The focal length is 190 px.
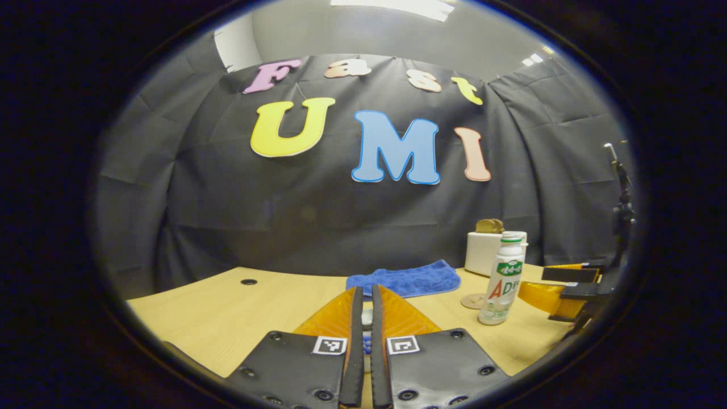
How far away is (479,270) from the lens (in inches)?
20.97

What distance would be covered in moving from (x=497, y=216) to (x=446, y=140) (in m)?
0.47

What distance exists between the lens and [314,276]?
608 mm

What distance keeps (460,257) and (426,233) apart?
8.20 inches

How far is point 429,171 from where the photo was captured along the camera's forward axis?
2.225 feet

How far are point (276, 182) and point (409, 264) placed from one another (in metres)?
0.61

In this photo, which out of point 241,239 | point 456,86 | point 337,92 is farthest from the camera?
point 456,86

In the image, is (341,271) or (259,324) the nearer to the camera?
(259,324)

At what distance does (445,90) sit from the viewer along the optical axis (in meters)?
0.71

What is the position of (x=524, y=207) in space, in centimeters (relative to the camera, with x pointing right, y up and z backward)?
(82.5, 1.2, -69.3)

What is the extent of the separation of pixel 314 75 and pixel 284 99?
224 mm

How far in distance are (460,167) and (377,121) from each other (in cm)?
41.2

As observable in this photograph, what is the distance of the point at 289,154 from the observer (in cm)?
62.3

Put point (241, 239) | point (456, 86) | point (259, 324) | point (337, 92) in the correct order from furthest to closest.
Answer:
point (456, 86)
point (337, 92)
point (241, 239)
point (259, 324)

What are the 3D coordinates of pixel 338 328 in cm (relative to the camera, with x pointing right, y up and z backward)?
(-1.4, -6.4, -6.8)

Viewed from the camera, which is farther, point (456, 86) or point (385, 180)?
point (456, 86)

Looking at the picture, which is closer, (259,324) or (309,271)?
(259,324)

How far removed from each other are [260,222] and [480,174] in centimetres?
95.7

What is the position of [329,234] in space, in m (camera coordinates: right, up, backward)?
(-0.136, -0.104, -0.633)

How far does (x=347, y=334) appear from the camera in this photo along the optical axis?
63 millimetres

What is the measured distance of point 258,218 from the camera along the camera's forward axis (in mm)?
605

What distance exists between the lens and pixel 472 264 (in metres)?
0.57

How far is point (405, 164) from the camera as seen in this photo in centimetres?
66.8
